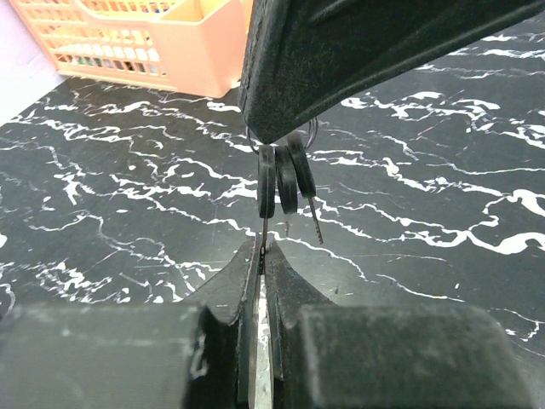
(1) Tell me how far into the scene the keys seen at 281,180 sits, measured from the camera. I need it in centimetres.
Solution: 10.6 cm
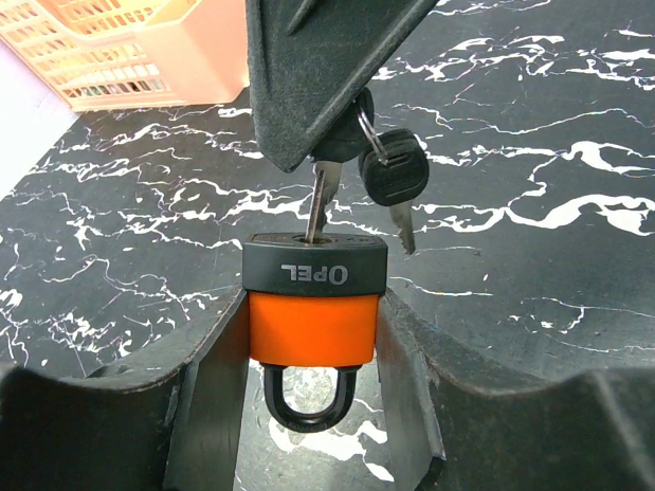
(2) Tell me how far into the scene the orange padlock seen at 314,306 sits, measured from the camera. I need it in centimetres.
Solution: 12.7 cm
